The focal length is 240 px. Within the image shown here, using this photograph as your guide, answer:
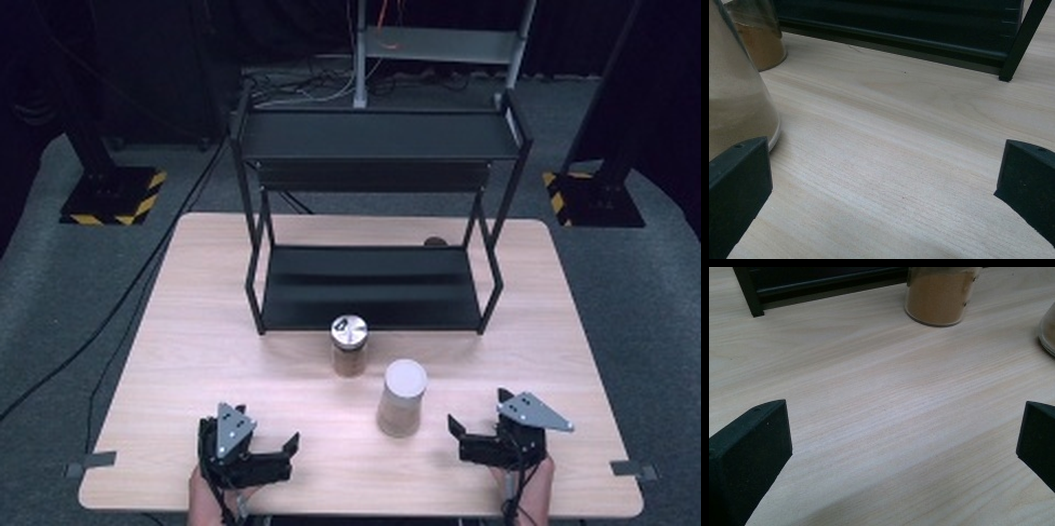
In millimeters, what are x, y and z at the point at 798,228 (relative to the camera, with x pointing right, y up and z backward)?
(-56, -66, -153)

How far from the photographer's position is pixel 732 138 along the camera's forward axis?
0.160 meters

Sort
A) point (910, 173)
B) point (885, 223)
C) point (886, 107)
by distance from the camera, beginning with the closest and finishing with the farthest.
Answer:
point (885, 223)
point (910, 173)
point (886, 107)

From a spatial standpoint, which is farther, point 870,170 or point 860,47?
point 860,47

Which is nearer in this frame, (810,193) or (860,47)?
(810,193)

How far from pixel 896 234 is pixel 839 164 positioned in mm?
70

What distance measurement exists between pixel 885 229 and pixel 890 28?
0.262m

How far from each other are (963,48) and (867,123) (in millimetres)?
149

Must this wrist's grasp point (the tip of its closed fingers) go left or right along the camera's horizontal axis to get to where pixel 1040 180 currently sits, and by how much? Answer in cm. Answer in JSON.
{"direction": "right", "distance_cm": 5.1}

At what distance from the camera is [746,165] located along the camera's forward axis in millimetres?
69

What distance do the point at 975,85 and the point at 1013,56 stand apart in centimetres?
4.5

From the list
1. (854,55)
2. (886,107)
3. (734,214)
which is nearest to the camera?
(734,214)

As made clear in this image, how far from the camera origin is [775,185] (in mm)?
174

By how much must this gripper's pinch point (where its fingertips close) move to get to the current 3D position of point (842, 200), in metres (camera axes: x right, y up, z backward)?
(-0.028, -0.045, -0.055)

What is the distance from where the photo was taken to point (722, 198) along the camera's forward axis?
0.189ft

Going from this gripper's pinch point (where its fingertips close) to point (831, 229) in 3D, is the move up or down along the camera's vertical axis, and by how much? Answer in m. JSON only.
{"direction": "down", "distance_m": 0.060}

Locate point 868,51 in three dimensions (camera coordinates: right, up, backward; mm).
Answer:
(-20, 111, -332)

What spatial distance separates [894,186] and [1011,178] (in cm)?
9.8

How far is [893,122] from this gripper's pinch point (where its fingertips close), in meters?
0.116

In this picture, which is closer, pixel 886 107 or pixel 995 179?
pixel 995 179

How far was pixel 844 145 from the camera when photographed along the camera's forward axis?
0.673 ft

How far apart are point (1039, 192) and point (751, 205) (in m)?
0.093

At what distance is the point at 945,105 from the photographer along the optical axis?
0.247m

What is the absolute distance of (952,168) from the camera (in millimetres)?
190

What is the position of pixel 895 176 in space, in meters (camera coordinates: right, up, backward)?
(0.010, -0.036, -0.184)

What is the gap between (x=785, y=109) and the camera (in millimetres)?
237

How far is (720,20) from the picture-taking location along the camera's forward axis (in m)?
0.134
